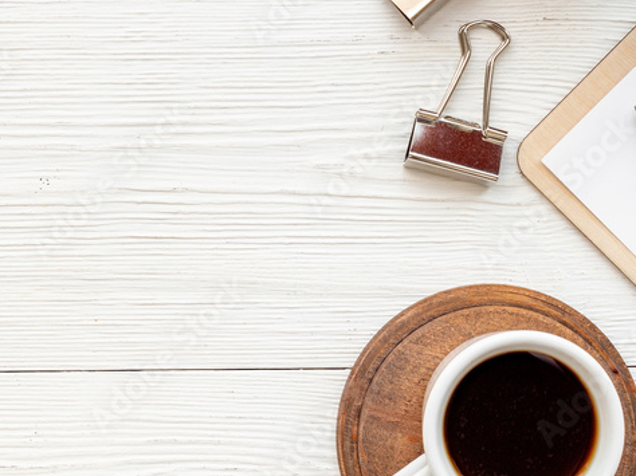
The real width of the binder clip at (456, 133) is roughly 35 millimetres.
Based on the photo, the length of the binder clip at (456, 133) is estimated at 61 millimetres.
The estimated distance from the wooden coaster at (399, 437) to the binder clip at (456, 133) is 117 millimetres.
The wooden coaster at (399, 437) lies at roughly 441 millimetres from the camera.
